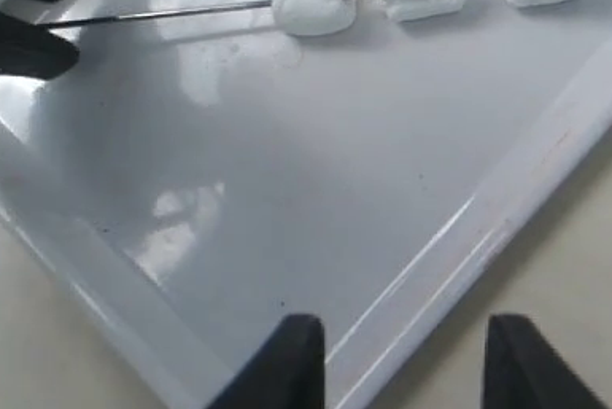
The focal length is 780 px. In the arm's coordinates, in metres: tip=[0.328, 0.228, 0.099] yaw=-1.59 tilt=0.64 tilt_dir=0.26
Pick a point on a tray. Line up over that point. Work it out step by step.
Tray: pixel (223, 175)
Going straight down, the gripper lands at: (474, 368)
Gap right in the image ≈ -0.082 m
Gap up in the image ≈ 0.059 m
Image right, in the arm's axes = (cos(yaw), sin(yaw)) = (cos(-1.59), sin(-1.59)) = (-0.019, -1.000)
Image up, in the arm's axes = (-sin(yaw), cos(yaw)) = (1.000, -0.019)
Move = gap right × image right + gap up × image up = -0.082 × (-0.019, -1.000) + 0.059 × (1.000, -0.019) = (0.061, 0.081) m
New position = tip + move = (0.328, 0.228) + (0.061, 0.081) = (0.389, 0.309) m
Length of the move = √(0.061² + 0.081²) = 0.101 m
Already lined up (within 0.02 m)? 0.101 ≥ 0.02, so no
